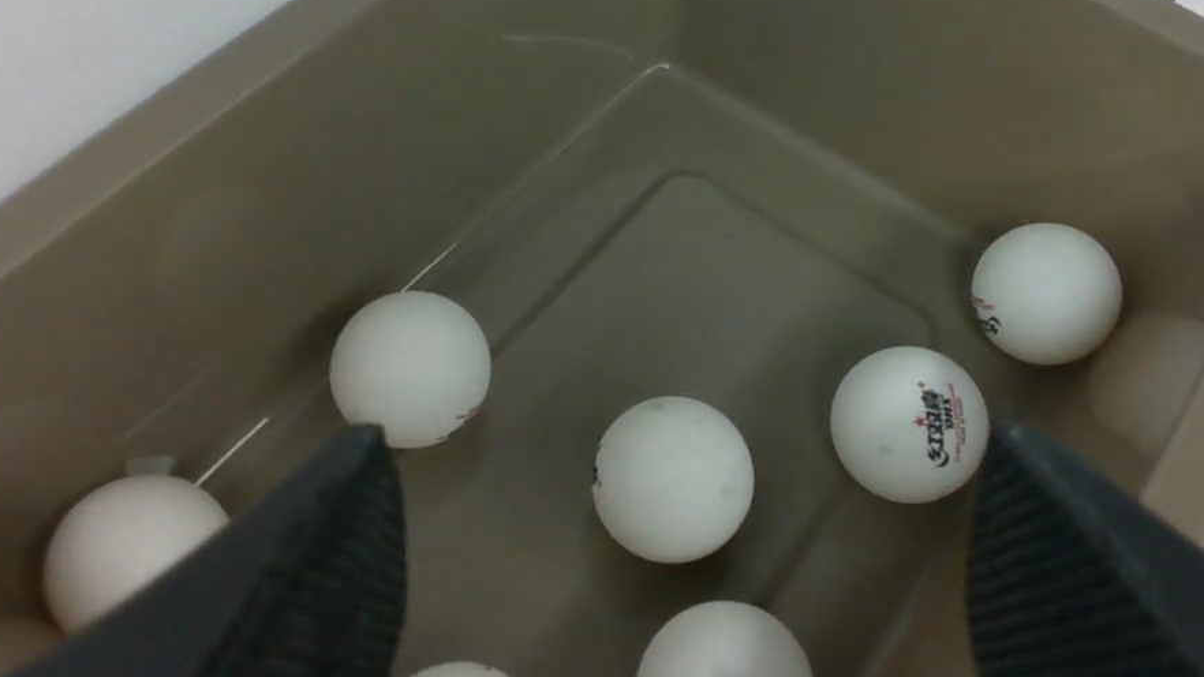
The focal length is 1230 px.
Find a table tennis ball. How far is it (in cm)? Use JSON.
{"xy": [673, 478], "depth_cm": 28.9}
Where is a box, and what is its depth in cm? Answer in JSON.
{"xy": [666, 109], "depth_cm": 40.9}
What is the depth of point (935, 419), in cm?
30.8
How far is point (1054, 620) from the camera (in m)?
0.097
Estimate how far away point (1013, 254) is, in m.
0.353
